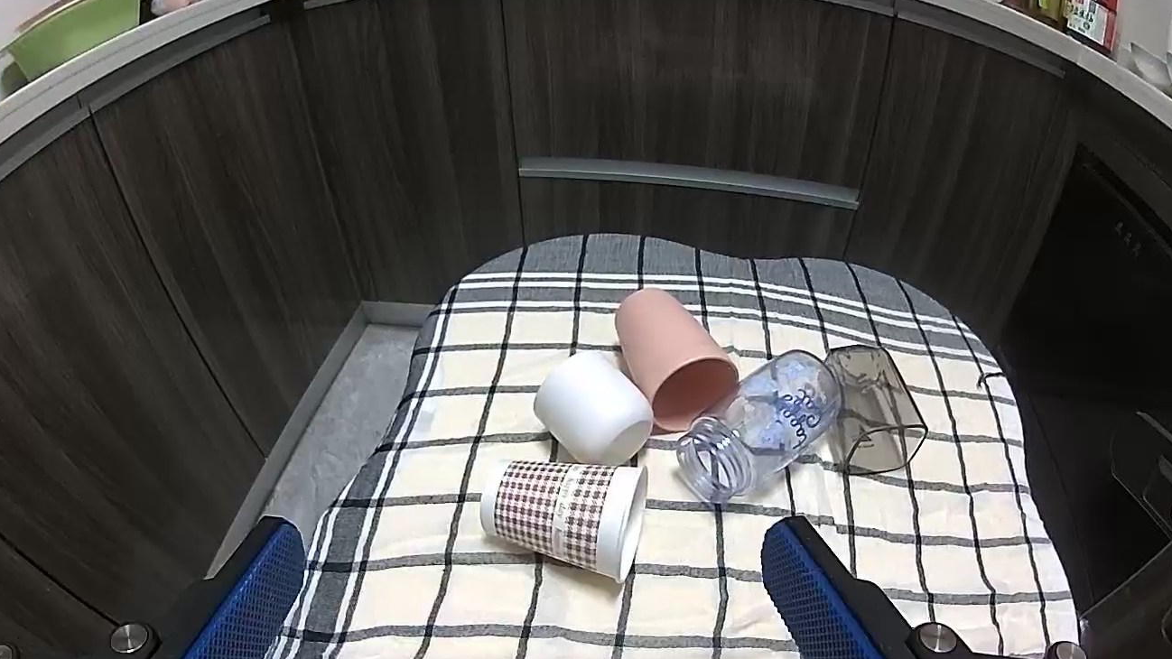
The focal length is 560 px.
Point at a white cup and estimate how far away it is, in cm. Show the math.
Pixel: (591, 408)
Edge pixels: (555, 368), (634, 453)
Span in pixels = √((634 - 555)² + (453 - 368)²) = 116 px
Actual span ≈ 8.2 cm
Distance = focal length × actual span / span in pixels = 560 × 8.2 / 116 = 39.6 cm
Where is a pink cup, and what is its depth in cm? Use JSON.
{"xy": [676, 364], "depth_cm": 37.5}
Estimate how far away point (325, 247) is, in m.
1.034
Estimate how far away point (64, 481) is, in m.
0.475
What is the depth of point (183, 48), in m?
0.562
